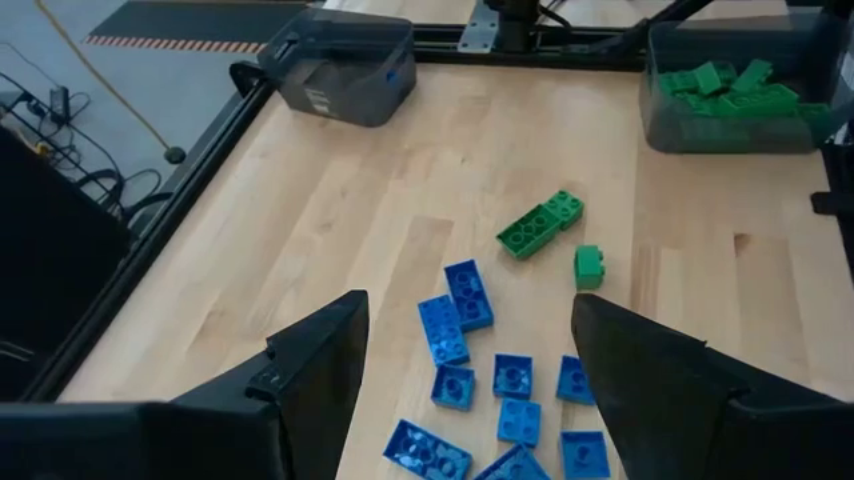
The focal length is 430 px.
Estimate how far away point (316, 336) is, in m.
0.08
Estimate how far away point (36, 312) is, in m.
1.29
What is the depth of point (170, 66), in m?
2.41
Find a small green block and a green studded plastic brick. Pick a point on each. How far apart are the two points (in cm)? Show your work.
Small green block: at (707, 78), depth ≈ 48.8 cm
Green studded plastic brick: at (565, 206), depth ≈ 45.4 cm
Gap across the image ≈ 23.0 cm
Depth gap = 48.8 - 45.4 = 3.4 cm
Straight-line distance = √(gap across the image² + depth gap²) = √(23.0² + 3.4²) = 23.2 cm
